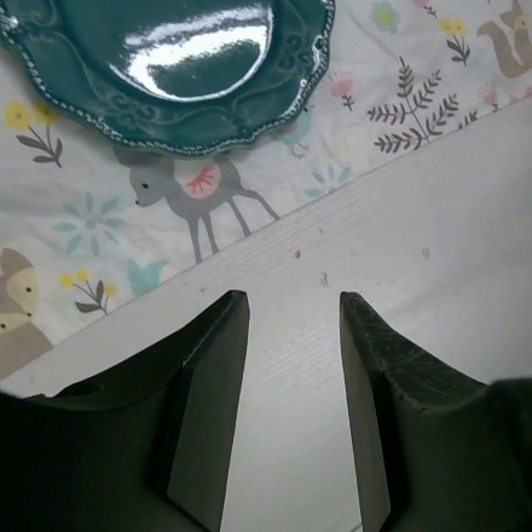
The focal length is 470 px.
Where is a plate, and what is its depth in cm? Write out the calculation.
Location: (183, 53)
Opposite edges: (15, 54), (328, 54)
Span in pixels = 328 - 15 = 313 px
Actual span ≈ 18.4 cm
Depth = focal length · actual span / span in pixels = 470 · 18.4 / 313 = 27.6 cm
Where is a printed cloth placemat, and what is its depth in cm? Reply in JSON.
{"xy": [38, 241], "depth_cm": 27.1}
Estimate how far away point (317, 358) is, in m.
0.342
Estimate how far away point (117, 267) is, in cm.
28.9
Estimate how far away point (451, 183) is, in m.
0.384
